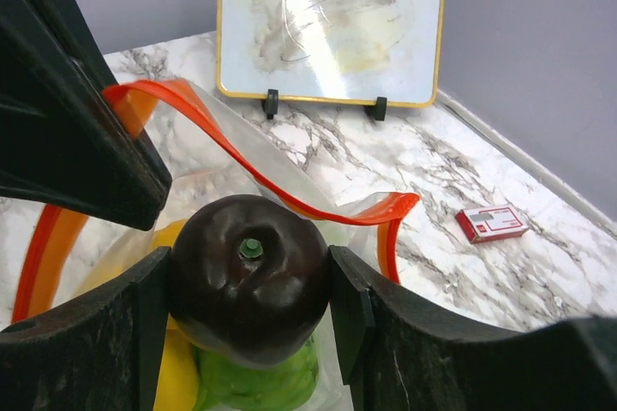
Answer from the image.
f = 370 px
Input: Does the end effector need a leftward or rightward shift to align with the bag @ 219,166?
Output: Left
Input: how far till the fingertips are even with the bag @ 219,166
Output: 23.0 cm
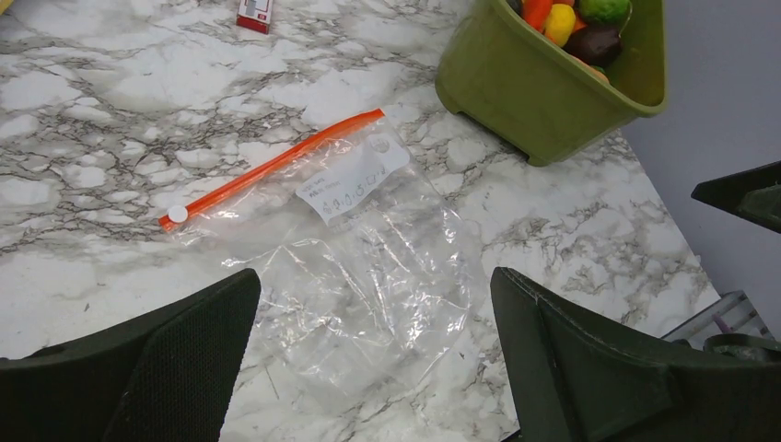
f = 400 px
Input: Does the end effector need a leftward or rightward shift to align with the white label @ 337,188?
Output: Left
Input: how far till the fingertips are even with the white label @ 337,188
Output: 23.3 cm
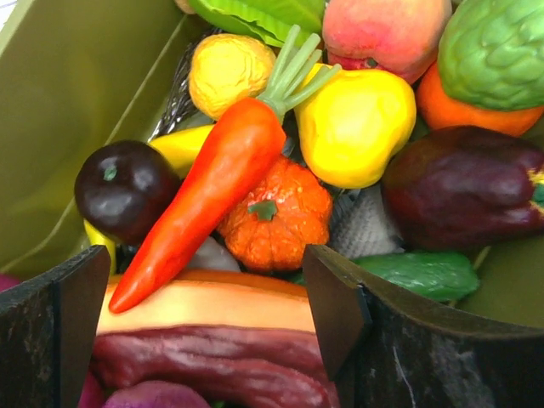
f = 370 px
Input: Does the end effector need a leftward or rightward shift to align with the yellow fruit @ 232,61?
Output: Right
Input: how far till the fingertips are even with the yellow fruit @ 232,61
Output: 12.6 cm
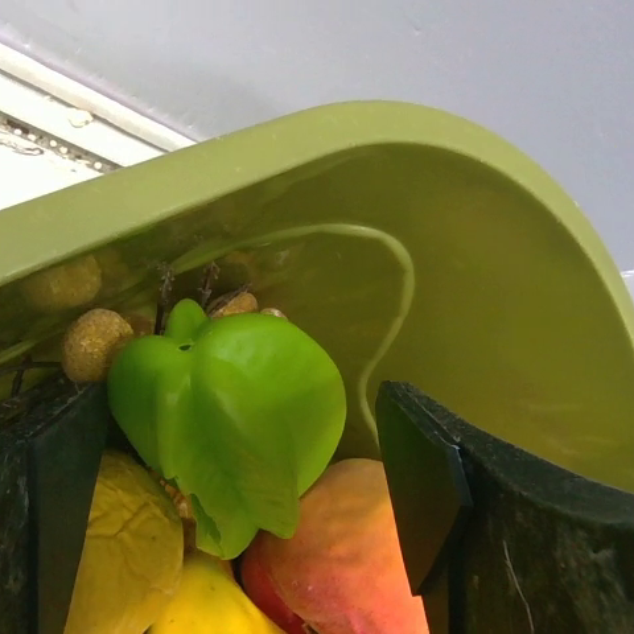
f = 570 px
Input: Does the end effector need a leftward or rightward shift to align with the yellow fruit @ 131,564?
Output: Left
